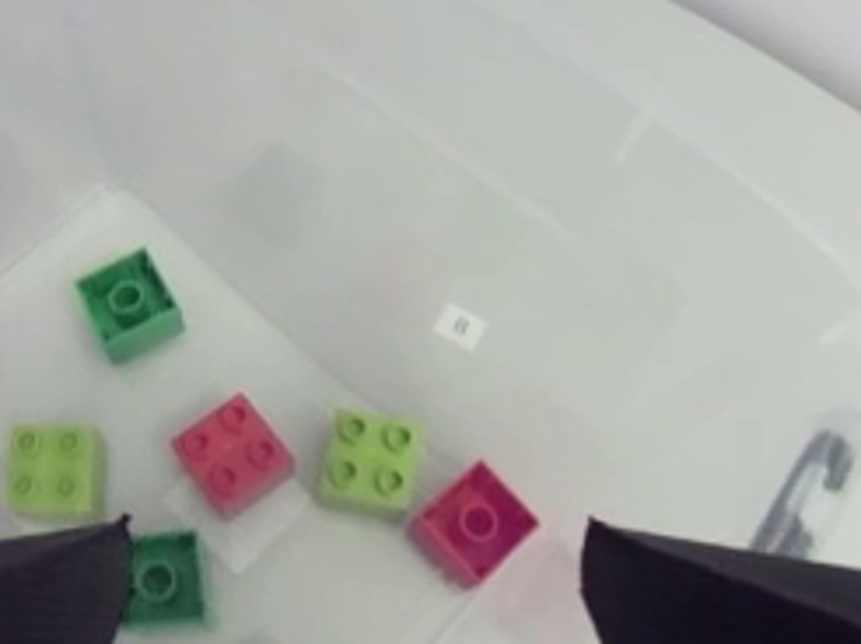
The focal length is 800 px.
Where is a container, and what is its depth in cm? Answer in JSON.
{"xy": [99, 50], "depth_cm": 26.5}
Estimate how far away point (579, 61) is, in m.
0.148
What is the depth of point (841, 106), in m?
0.401
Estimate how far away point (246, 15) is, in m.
0.203
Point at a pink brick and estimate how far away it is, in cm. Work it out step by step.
Pixel: (232, 449)
Edge pixels: (207, 418), (262, 496)
Apparent size = sqrt((262 - 207)^2 + (496 - 418)^2) = 95 px
True size ≈ 3.3 cm
Depth = focal length * true size / apparent size = 800 * 3.3 / 95 = 27.8 cm
